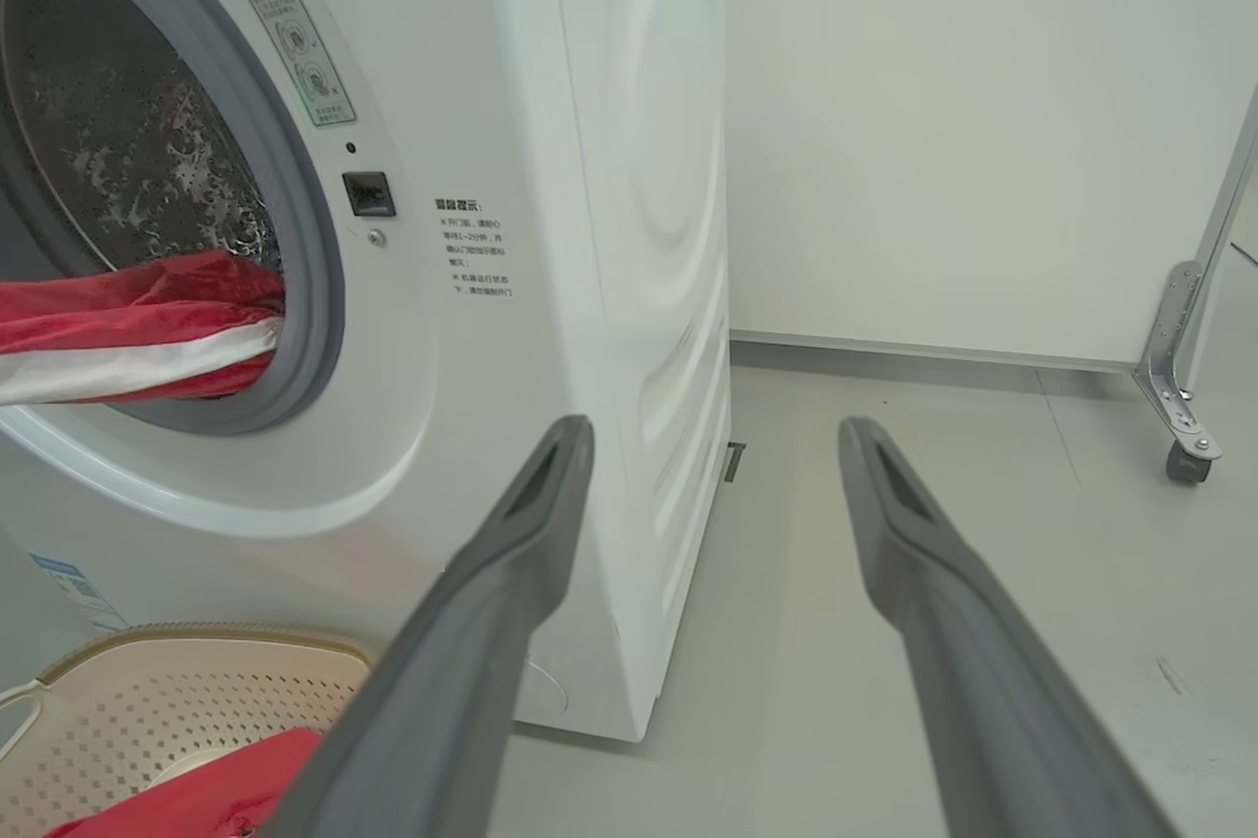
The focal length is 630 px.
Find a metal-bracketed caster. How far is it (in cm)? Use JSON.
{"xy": [1193, 452], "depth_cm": 74.6}
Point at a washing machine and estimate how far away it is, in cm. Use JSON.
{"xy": [386, 101], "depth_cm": 26.0}
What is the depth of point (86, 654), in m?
0.471
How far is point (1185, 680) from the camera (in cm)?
56.0
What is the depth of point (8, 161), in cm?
38.3
